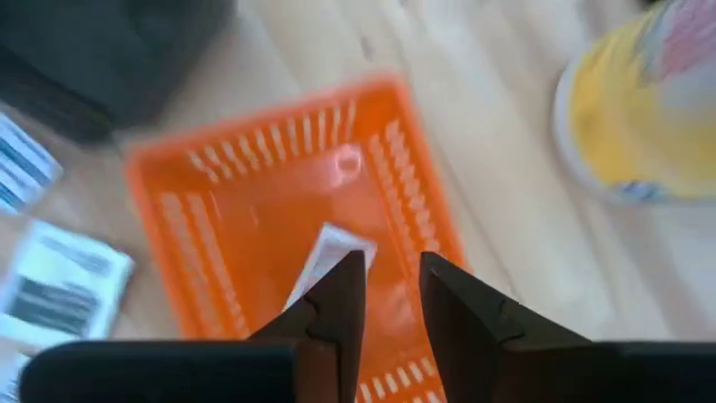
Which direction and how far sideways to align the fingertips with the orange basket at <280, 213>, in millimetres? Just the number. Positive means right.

-53

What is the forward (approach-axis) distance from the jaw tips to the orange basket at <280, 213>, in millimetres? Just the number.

83

